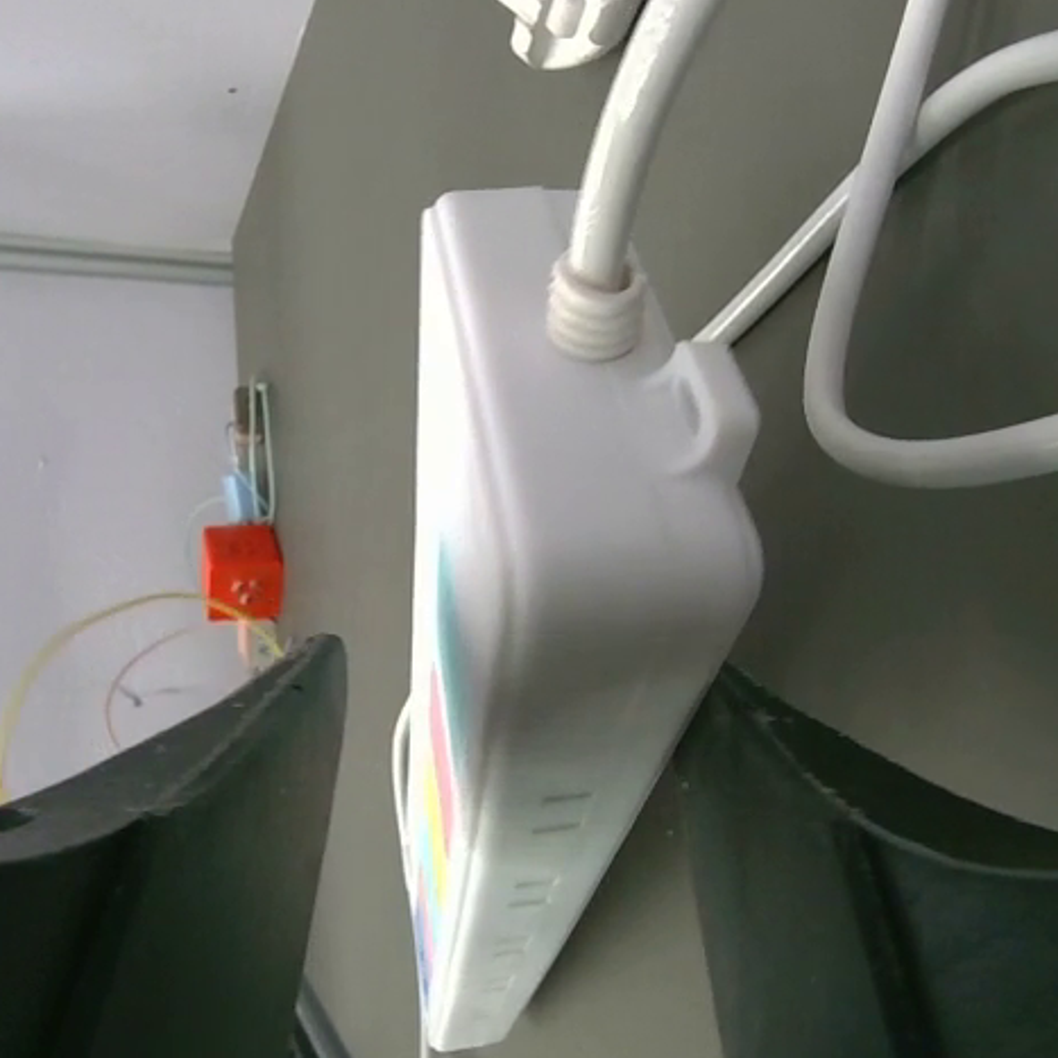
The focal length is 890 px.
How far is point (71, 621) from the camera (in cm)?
92.2
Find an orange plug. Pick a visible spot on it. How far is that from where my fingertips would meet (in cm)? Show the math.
Where the fingertips would meet: at (505, 653), depth ≈ 14.9 cm
Orange plug: at (243, 569), depth ≈ 73.6 cm
Ahead = object depth - fingertip depth = 73.6 - 14.9 = 58.7 cm
Right of the fingertips ≈ -23.2 cm
Down from the fingertips ≈ 1.0 cm
Total distance = sqrt(ahead^2 + right^2 + down^2) = sqrt(58.7^2 + (-23.2)^2 + 1.0^2) = 63.1 cm
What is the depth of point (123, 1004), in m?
0.067
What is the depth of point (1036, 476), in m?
0.142
